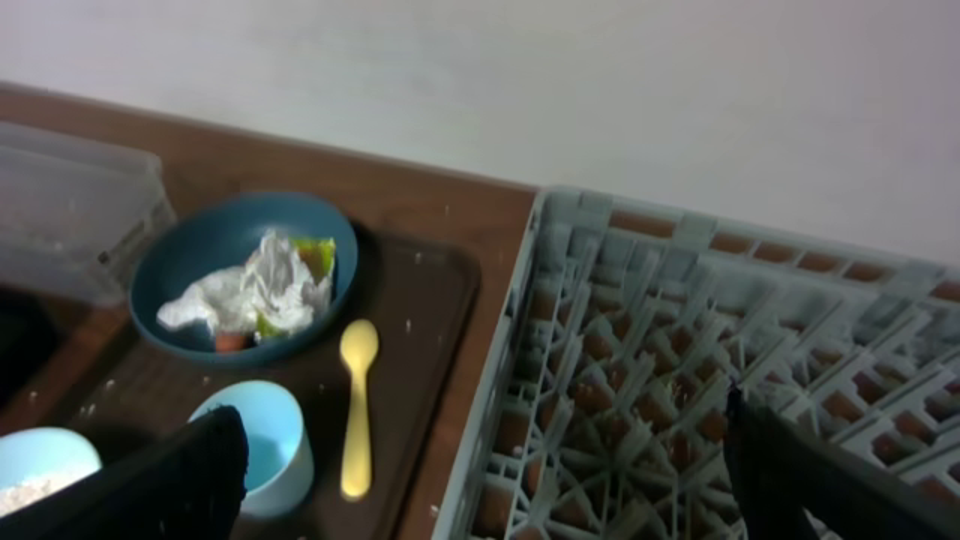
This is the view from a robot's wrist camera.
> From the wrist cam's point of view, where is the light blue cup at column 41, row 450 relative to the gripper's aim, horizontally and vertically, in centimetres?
30.6 centimetres left and 18.6 centimetres down
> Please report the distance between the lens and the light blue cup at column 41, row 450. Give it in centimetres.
33.9 centimetres
